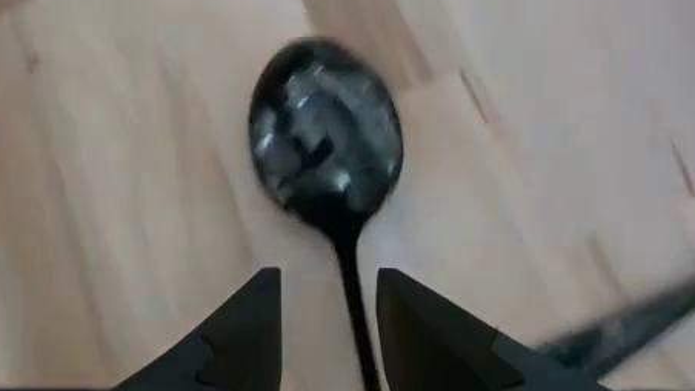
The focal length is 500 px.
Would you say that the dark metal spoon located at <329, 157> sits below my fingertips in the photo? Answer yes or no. No
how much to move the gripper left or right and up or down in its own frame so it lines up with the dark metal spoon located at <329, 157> Right: 2mm / up: 20mm
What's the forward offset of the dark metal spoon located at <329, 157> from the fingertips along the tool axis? 36mm
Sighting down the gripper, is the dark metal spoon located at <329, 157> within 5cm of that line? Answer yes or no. Yes
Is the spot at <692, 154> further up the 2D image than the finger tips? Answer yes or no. Yes
